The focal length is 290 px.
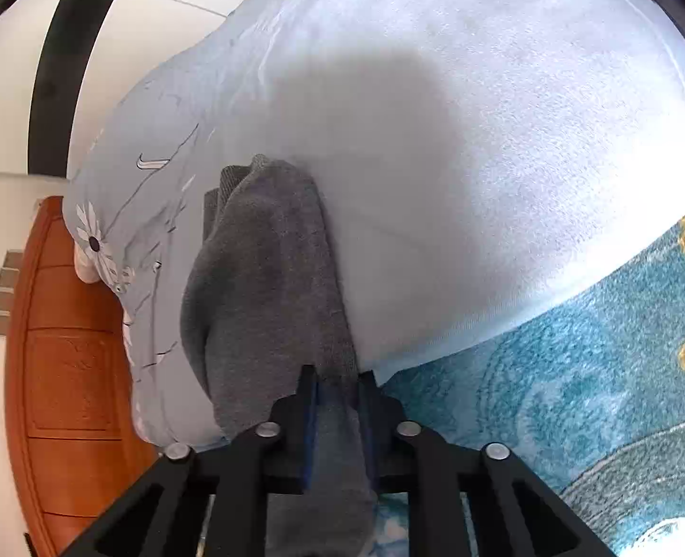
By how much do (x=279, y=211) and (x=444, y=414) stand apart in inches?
4.95

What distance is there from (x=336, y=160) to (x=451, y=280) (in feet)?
0.27

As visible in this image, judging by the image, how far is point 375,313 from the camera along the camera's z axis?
118 mm

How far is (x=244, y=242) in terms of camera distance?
13.3 centimetres

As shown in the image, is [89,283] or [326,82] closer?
[326,82]

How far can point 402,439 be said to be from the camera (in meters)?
0.07

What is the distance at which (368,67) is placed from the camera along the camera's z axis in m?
0.13

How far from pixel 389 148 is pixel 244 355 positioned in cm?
11.5

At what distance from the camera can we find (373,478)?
0.07 meters

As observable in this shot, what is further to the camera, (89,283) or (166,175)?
(89,283)

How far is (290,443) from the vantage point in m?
0.07

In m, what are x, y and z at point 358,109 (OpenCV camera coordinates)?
(0.009, -0.086, 0.132)

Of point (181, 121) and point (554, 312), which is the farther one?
point (181, 121)

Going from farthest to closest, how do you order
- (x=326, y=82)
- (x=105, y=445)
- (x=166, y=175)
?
1. (x=105, y=445)
2. (x=166, y=175)
3. (x=326, y=82)

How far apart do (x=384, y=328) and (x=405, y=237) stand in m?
0.04

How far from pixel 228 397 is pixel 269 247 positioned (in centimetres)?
7.8

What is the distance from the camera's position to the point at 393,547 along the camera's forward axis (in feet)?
0.41

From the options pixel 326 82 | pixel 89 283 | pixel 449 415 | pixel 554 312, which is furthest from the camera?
pixel 89 283

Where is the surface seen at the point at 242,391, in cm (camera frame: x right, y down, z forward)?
(-4.9, 5.4, 12.9)

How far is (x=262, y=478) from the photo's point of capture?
0.193ft

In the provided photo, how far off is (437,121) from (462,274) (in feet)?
0.20

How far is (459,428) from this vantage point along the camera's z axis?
118mm

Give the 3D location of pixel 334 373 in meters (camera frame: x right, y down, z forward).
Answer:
(-0.003, 0.039, 0.116)
